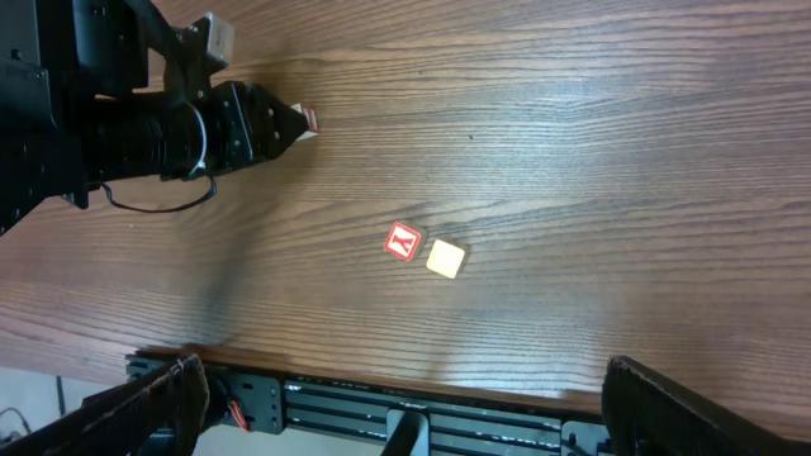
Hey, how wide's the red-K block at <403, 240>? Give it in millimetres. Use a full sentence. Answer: The width across the red-K block at <403, 240> works out to 30 mm.
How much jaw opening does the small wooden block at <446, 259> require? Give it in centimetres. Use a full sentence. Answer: Edge to edge, the small wooden block at <446, 259> spans 3.2 cm.
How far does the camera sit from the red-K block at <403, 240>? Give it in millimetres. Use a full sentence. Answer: In camera coordinates, the red-K block at <403, 240> has a depth of 402 mm.
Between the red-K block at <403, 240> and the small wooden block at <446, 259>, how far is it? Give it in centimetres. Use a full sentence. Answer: The distance separating the small wooden block at <446, 259> and the red-K block at <403, 240> is roughly 4.6 cm.
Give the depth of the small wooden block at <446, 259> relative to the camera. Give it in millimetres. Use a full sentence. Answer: The small wooden block at <446, 259> has a depth from the camera of 392 mm.
